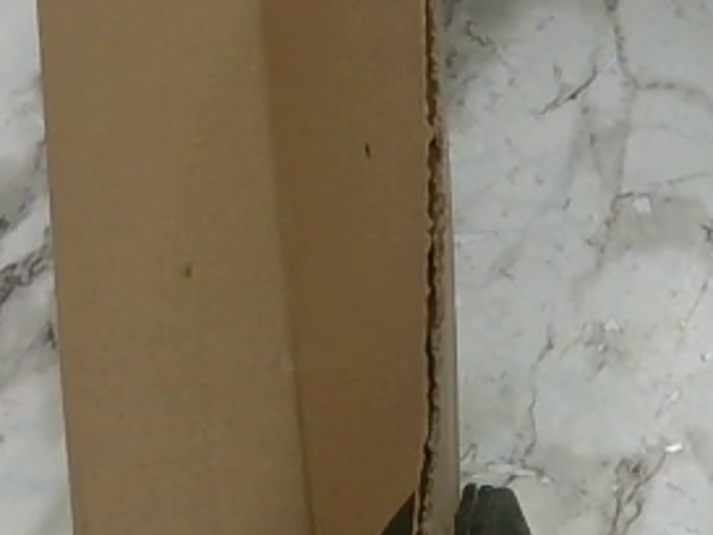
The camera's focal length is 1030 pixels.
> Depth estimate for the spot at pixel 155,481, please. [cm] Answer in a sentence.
From where the picture was taken, the spot at pixel 155,481 is about 20.9 cm away.
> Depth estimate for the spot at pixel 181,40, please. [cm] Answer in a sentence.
From where the picture was taken, the spot at pixel 181,40 is about 21.6 cm away.
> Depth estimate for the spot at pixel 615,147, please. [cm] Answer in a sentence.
From where the picture was taken, the spot at pixel 615,147 is about 34.7 cm away.
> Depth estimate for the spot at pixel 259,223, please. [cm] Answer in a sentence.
From where the picture was taken, the spot at pixel 259,223 is about 21.0 cm away.
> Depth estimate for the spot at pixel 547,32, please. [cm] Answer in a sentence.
From where the picture was taken, the spot at pixel 547,32 is about 35.6 cm away.
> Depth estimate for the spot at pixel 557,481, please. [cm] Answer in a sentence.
From where the picture was taken, the spot at pixel 557,481 is about 31.4 cm away.
